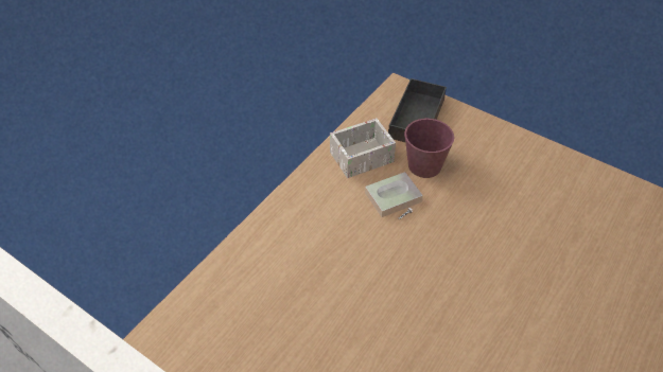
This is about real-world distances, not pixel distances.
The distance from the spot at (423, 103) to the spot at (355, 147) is 18.8 centimetres.
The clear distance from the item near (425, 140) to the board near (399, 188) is 1.7 centimetres.
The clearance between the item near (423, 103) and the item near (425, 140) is 1.0 centimetres.
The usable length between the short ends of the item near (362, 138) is 8.4 centimetres.
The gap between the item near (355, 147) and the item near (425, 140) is 1.8 centimetres.
